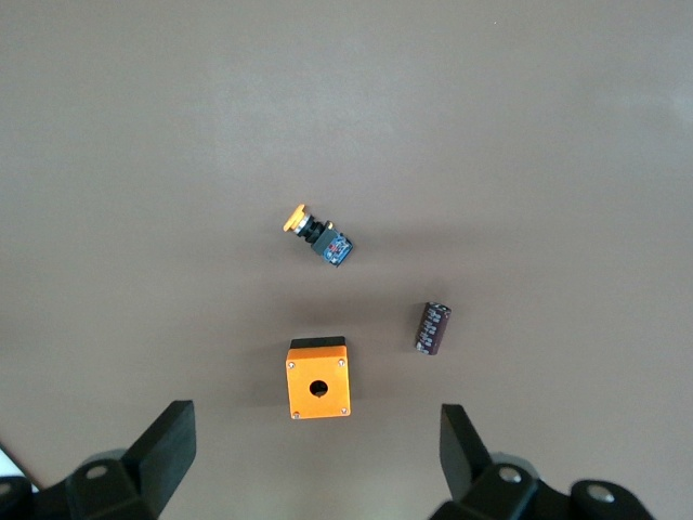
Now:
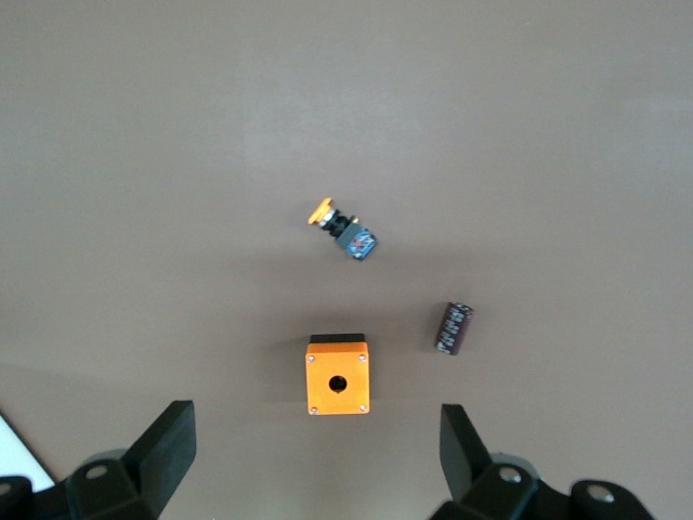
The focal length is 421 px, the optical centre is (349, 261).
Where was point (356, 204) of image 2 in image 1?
[331, 208]
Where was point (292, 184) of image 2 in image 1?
[266, 191]
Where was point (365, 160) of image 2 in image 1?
[338, 165]
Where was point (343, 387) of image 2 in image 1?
[324, 391]
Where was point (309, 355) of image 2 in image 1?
[289, 362]
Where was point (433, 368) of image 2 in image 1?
[414, 368]
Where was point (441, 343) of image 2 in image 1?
[420, 344]
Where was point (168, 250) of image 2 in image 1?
[144, 261]
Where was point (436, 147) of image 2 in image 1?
[409, 150]
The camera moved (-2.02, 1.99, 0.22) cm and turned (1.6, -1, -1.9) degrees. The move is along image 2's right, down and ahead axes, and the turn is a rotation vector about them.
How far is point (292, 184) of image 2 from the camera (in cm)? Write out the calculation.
Match in image 1: (266, 191)
Lens distortion: small
Without the rotation = (266, 191) rotated by (-1.6, 1, 1.9) degrees = (276, 201)
Disparity in y = 201 - 184 = 17 px
Pixels from centre = 201 - 261 = -60 px
Depth = (focal length × move down - pixels from centre × move ahead) / disparity = (421 × 1.99 - (-60) × 0.22) / 17 = (837.79 - (-13.2)) / 17 = 850.99 / 17 = 50.1 cm
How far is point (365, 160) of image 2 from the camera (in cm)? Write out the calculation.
Match in image 1: (338, 165)
Lens distortion: small
Without the rotation = (338, 165) rotated by (-1.6, 1, 1.9) degrees = (348, 177)
Disparity in x = 348 - 365 = -17 px
Pixels from centre = 348 - 349 = -1 px
Depth = (focal length × move right - pixels from centre × move ahead) / disparity = (421 × (-2.02) - (-1) × 0.22) / (-17) = (-850.42 - (-0.22)) / (-17) = -850.2 / (-17) = 50.0 cm
